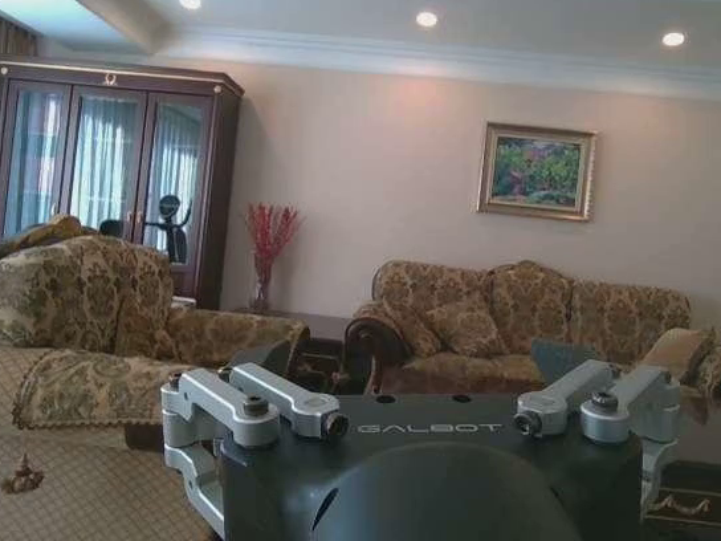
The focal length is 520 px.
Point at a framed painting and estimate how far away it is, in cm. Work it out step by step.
Position in the image: (538, 170)
Edge pixels: (481, 166), (593, 177)
Size in pixels = √((593 - 481)² + (177 - 166)²) = 113 px
Actual size ≈ 79.8 cm
Depth = focal length · actual size / size in pixels = 520 · 79.8 / 113 = 367.2 cm
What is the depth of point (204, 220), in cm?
343.0
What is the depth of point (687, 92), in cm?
373.2
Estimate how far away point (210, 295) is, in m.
3.618
